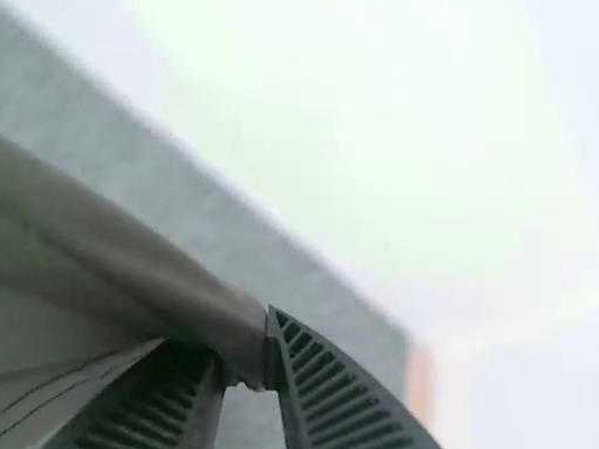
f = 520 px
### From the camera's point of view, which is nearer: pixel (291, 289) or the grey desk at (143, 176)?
grey desk at (143, 176)

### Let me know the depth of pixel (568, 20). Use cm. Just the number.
38.9

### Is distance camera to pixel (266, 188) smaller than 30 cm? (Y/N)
N

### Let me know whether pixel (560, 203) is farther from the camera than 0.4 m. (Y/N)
Y

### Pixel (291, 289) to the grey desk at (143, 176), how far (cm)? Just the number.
20.3

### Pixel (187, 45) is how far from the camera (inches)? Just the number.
18.3

